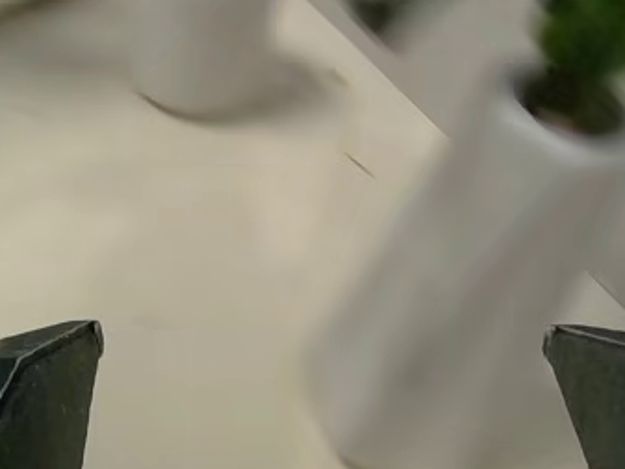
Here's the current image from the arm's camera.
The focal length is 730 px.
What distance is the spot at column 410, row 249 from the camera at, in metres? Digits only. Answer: 0.22
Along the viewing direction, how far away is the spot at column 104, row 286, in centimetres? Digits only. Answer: 30
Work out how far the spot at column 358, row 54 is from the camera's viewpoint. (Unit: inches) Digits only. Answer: 18
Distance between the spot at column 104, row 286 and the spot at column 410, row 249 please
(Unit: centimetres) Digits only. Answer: 14
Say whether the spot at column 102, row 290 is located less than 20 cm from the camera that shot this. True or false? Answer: false
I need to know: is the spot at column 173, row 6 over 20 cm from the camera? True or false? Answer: true
